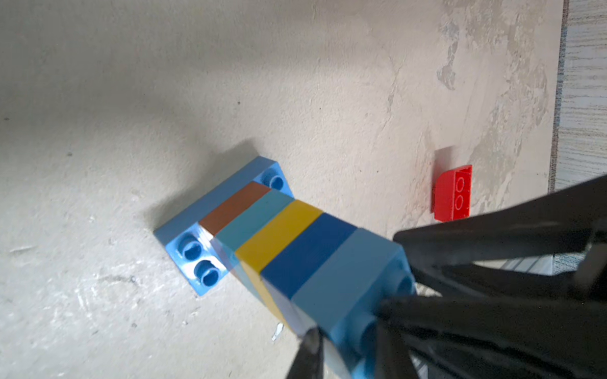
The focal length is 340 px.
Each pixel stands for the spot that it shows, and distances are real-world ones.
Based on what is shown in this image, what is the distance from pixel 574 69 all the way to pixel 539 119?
14.8 cm

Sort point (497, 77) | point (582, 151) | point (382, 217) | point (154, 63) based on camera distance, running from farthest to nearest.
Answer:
1. point (582, 151)
2. point (497, 77)
3. point (382, 217)
4. point (154, 63)

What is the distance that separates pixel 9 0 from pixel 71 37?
0.019 m

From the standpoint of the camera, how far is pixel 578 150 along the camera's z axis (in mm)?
512

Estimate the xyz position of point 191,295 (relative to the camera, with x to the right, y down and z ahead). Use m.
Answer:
(-0.053, 0.048, 0.189)

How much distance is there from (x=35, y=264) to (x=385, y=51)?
21.6cm

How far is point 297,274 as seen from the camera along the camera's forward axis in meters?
0.111

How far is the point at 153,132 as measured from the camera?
0.161 m

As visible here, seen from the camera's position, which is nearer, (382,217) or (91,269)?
(91,269)

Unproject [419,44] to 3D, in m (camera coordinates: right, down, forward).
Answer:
(0.094, -0.110, 0.255)

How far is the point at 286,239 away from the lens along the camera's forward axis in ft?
0.420

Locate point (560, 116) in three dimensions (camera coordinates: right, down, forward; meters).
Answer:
(0.446, -0.117, 0.521)

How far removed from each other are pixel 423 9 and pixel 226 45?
0.169 m

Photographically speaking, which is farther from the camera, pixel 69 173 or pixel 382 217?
pixel 382 217

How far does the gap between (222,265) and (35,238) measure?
69 mm

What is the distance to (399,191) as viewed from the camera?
27.4 cm

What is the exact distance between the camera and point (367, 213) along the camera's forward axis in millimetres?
255

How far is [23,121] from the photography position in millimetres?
137

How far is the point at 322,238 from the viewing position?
0.119 m

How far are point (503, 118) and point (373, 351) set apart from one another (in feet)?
1.220

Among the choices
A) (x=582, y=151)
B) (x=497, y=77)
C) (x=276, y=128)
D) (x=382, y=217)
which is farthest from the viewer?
(x=582, y=151)

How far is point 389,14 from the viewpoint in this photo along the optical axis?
0.228 metres
